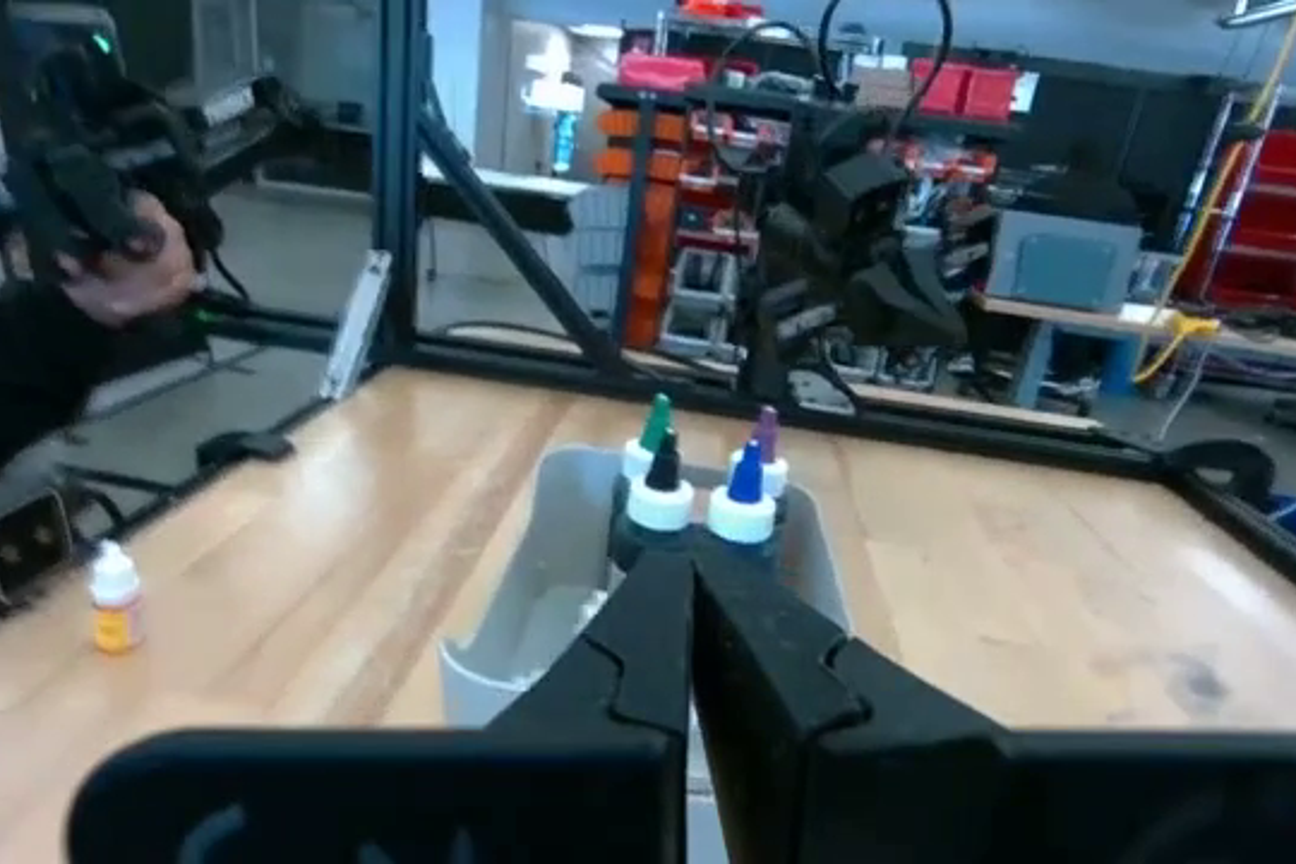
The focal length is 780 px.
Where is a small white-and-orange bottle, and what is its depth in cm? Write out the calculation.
Position in the image: (114, 574)
Endpoints: (112, 543), (118, 653)
Span in the image = √((118 - 112)² + (653 - 543)²) = 110 px
Physical span ≈ 4.9 cm
Depth = focal length × physical span / span in the image = 780 × 4.9 / 110 = 34.7 cm
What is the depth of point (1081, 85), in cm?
373.0
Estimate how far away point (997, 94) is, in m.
2.036
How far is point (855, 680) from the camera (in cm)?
6.6
